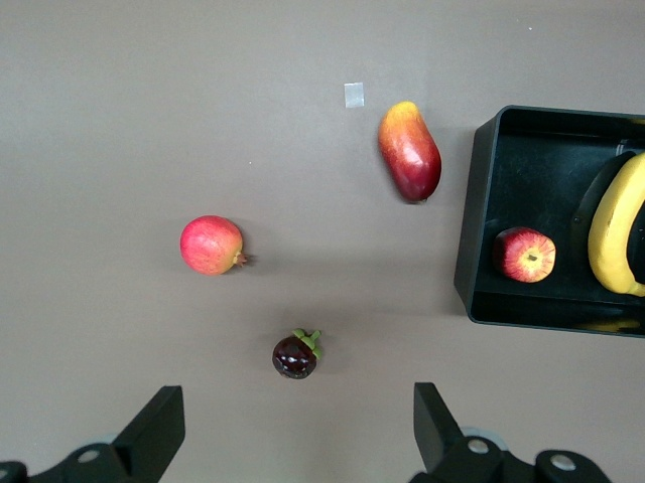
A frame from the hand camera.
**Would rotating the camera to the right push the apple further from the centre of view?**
No

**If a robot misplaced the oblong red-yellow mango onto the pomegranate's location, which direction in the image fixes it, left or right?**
Right

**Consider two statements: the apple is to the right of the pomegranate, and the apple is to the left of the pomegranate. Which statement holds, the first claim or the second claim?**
The first claim

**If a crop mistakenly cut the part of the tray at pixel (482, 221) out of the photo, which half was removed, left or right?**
Right

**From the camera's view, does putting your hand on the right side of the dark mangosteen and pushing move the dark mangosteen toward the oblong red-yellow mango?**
No

